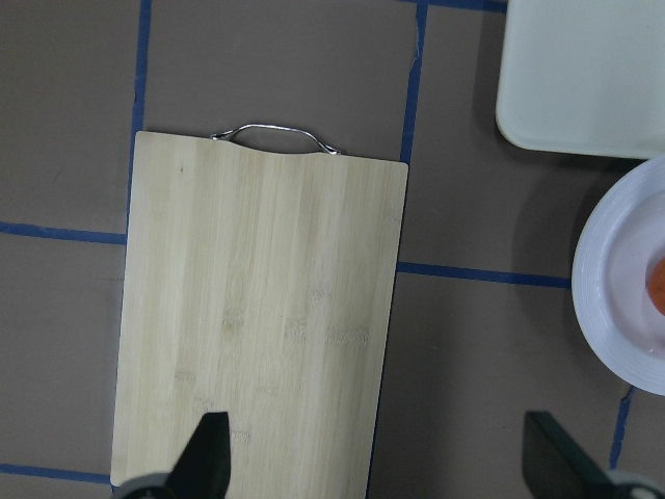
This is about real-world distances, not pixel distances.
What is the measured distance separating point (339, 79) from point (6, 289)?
0.36 metres

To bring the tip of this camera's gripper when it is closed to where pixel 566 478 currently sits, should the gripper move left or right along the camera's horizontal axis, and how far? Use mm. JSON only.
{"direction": "right", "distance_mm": 44}

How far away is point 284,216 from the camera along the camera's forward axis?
0.43 metres

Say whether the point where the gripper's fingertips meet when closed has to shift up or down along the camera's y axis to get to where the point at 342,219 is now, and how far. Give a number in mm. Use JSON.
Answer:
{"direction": "up", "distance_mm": 86}

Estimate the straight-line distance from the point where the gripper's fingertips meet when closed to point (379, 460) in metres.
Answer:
0.34

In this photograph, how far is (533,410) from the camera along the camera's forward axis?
0.46 m

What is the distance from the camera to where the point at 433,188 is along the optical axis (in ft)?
1.44

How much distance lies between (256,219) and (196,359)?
14.0cm

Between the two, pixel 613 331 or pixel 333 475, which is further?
pixel 333 475

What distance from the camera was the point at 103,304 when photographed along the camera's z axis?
0.45m

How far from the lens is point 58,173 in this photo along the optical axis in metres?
0.44

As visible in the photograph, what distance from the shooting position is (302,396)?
448 mm

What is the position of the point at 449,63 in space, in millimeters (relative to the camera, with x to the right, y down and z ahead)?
(101, -166, 427)

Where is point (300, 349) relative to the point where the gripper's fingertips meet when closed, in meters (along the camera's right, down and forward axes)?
(-0.044, 0.033, 0.282)

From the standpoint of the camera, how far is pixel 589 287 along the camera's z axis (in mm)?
418

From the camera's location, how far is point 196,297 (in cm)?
43.6

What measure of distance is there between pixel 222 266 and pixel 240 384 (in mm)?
110

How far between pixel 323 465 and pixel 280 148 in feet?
0.98

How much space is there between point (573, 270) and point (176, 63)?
0.39 meters

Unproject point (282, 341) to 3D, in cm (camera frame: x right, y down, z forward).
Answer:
(-4.9, 8.2, 44.1)

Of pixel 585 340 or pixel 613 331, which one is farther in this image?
pixel 585 340

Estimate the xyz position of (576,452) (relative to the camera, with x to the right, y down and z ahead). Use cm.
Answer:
(6.0, 5.0, 11.9)

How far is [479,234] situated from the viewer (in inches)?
17.46

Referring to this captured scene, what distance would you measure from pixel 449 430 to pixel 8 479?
1.417 feet
